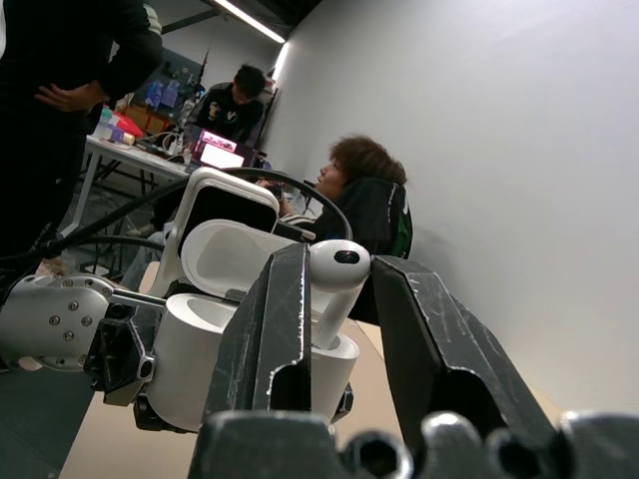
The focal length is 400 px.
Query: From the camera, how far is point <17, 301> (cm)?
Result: 22.8 cm
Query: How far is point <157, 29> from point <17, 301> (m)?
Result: 0.972 m
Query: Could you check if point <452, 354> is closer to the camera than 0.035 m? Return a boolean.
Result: false
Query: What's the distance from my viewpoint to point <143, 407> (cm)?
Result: 16.3 cm
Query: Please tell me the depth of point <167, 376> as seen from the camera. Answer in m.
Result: 0.152 m
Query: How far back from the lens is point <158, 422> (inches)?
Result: 6.5 in
